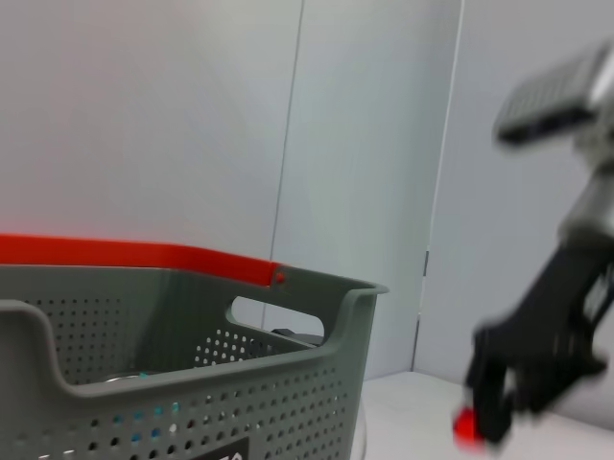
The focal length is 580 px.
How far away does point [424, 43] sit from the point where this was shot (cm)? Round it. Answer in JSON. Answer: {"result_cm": 91}
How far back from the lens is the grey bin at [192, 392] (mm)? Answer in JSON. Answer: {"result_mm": 284}
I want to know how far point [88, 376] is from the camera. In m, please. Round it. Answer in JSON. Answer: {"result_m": 0.52}
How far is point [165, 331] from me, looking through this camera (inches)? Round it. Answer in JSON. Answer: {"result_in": 22}
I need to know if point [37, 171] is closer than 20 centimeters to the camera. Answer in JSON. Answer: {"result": false}
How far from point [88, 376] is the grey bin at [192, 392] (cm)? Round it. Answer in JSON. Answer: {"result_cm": 28}
